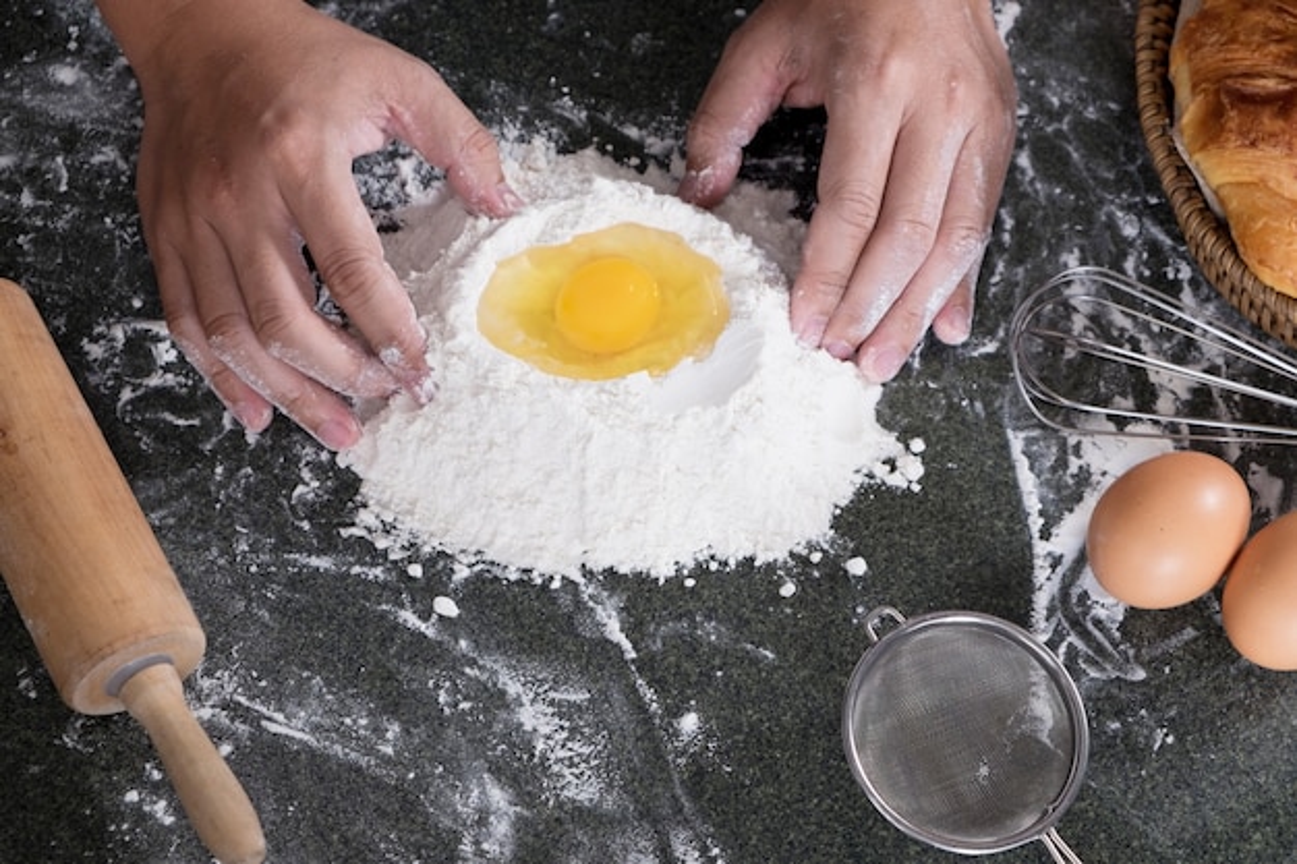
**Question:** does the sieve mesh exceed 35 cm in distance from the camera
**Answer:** Yes

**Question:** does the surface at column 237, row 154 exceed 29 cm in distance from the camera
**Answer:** Yes

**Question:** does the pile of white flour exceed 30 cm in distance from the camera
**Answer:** Yes

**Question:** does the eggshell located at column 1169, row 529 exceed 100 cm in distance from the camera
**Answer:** No

